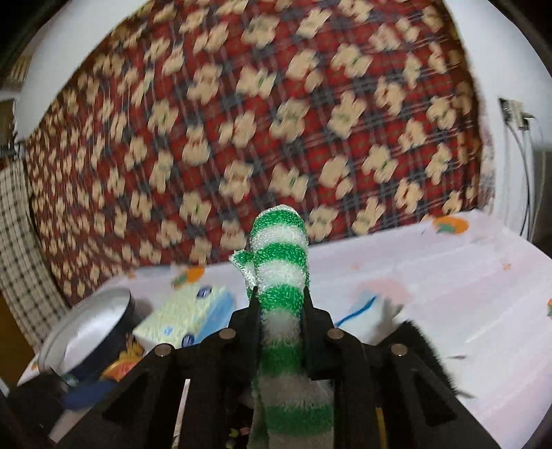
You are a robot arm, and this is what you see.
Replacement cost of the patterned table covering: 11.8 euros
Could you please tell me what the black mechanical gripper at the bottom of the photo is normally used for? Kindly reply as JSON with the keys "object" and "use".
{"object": "gripper", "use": "grasping and moving objects"}
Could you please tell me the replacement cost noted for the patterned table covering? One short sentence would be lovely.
The noted replacement cost is 11.8 euros.
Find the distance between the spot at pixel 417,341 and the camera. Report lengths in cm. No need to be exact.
12 cm.
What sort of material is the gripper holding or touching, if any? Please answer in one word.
Fabric
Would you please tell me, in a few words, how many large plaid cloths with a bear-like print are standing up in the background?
Just one.
